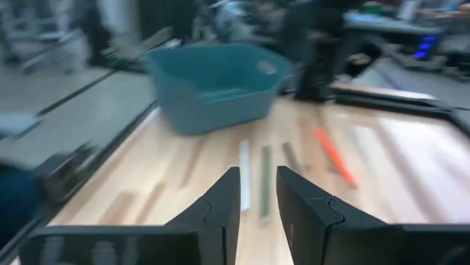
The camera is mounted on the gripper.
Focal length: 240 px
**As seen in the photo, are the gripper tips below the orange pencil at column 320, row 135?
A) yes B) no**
A

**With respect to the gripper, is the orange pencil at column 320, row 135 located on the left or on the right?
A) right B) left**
A

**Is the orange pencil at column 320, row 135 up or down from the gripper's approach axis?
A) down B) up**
A

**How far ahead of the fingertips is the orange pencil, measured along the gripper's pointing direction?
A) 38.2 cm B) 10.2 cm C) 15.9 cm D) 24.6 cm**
A

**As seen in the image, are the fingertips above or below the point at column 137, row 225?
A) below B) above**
B

